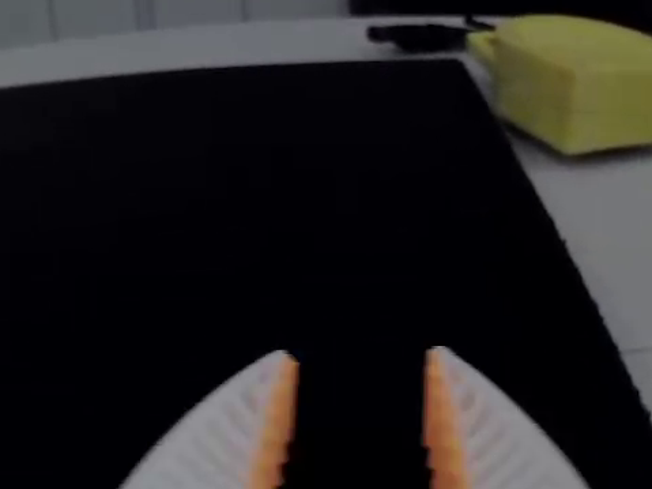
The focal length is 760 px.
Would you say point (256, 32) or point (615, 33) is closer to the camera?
point (615, 33)

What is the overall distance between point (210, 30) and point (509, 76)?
0.538m

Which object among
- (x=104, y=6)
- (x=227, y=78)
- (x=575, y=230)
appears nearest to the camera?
(x=575, y=230)

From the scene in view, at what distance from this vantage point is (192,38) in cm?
102.6

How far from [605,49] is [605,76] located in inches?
2.38

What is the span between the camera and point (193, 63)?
0.921m

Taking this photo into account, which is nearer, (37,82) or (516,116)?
(516,116)

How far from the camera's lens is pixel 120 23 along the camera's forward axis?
139.88 inches

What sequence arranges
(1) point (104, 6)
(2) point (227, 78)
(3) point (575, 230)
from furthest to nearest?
1. (1) point (104, 6)
2. (2) point (227, 78)
3. (3) point (575, 230)

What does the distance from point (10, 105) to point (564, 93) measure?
0.602m

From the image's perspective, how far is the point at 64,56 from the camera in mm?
996

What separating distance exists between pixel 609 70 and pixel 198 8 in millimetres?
3233

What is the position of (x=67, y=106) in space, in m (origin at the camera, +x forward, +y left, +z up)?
(0.774, 0.286, 0.151)

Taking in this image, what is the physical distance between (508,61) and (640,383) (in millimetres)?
367

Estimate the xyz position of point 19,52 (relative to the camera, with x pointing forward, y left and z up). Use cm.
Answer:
(105.1, 48.2, 30.0)

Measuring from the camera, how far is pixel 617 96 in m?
0.606

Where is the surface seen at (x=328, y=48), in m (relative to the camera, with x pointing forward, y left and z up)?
(0.954, -0.003, 0.255)

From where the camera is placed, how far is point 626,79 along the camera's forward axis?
1.970ft

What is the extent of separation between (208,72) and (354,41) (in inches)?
9.15

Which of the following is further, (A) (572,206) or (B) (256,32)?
(B) (256,32)

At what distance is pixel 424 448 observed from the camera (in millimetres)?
351

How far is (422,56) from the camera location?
926 mm

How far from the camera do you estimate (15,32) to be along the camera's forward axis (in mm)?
3530
